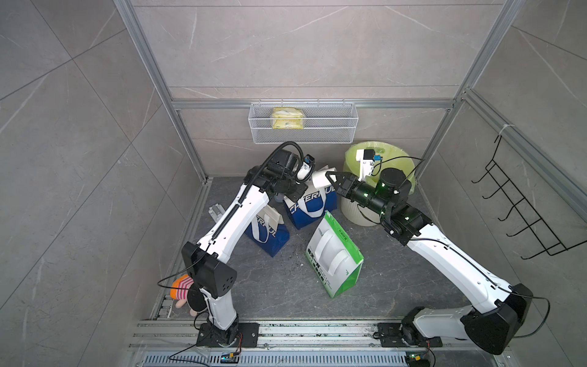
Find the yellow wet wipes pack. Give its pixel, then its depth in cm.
(283, 118), 88.8 cm
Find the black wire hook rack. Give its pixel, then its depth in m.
(536, 226), 0.651 m
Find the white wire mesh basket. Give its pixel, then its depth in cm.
(321, 124), 90.6 cm
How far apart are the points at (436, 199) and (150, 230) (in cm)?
127.6
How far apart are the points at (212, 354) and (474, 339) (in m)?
0.72
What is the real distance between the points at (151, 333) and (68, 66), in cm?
82.3
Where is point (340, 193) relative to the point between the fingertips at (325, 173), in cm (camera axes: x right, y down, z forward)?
3.0, 5.8, -7.7
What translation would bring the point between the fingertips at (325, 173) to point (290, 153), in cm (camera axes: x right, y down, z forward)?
-10.1, -4.9, -6.0
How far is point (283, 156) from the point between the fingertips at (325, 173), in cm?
14.7
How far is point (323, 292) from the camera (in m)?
0.84
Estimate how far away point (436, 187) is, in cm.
111.4
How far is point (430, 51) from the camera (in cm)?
80.4
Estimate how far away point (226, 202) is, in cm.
111.5
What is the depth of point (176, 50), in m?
0.80
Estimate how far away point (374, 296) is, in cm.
83.7
